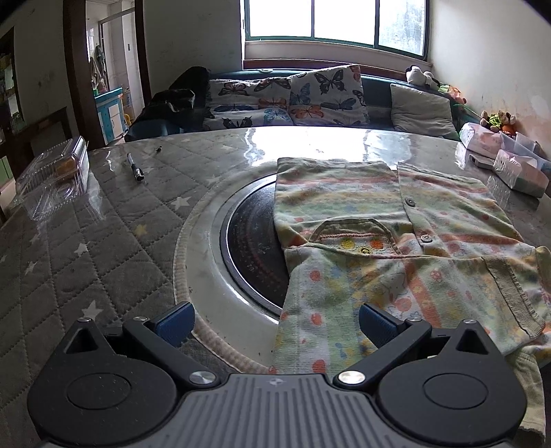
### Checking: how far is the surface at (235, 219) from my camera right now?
The depth is 26.4 centimetres.

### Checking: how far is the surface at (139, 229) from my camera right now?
The depth is 24.9 centimetres.

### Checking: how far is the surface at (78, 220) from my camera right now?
The depth is 26.8 centimetres.

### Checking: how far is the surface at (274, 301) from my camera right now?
The depth is 19.0 centimetres.

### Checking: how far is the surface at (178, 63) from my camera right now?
The depth is 152.7 centimetres.

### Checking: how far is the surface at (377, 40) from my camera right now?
The depth is 197.1 centimetres.

